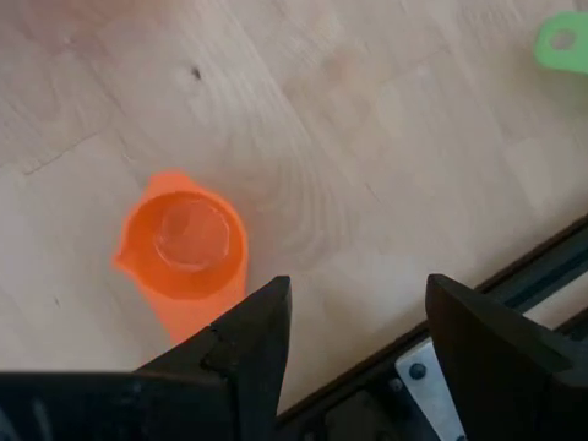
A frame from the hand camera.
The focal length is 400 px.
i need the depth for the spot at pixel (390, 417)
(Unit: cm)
It's 19.6 centimeters away.
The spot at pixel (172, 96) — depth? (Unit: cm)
It's about 21.5 centimeters away.
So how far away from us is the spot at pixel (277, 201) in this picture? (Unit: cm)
Estimated at 22.5 centimeters.
